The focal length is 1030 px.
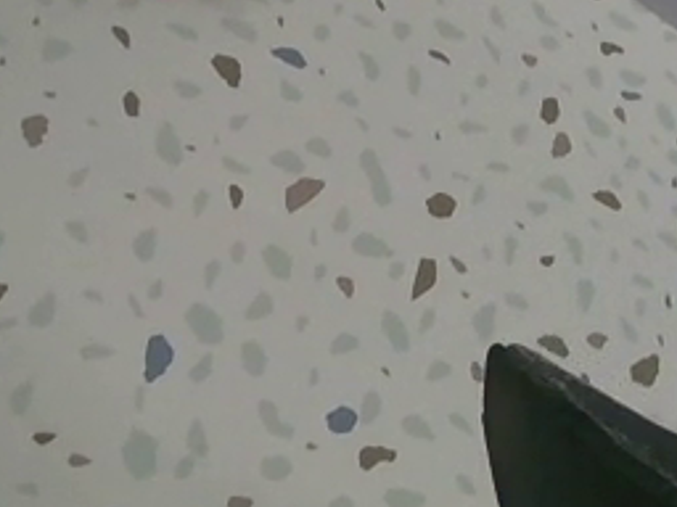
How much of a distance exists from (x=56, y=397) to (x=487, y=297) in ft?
0.748

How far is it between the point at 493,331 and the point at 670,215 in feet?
0.529

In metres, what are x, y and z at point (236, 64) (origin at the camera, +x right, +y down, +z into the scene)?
(-0.052, -0.096, 0.516)

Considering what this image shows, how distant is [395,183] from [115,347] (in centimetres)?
17.8

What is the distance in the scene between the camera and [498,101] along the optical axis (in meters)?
0.592

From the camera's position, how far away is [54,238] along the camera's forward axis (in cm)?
43.4

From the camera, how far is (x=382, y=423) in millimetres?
475

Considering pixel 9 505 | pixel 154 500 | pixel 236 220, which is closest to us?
pixel 9 505

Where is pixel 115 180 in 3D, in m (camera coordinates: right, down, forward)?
(-0.101, -0.033, 0.459)

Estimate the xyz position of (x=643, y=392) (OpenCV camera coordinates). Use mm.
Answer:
(158, 72, 558)

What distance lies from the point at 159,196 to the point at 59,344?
87 mm

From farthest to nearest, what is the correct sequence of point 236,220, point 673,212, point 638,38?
point 638,38
point 673,212
point 236,220

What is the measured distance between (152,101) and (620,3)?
34.6cm

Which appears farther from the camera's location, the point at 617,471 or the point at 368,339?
the point at 368,339

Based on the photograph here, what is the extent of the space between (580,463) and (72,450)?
0.324 metres

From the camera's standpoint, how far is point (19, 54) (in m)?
0.460

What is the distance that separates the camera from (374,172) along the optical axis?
53.1 centimetres

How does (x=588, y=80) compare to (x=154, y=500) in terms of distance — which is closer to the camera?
(x=154, y=500)

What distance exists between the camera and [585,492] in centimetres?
11.2

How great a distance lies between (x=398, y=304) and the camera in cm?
50.5

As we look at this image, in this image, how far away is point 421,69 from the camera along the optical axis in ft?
1.886

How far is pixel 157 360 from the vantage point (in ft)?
1.428
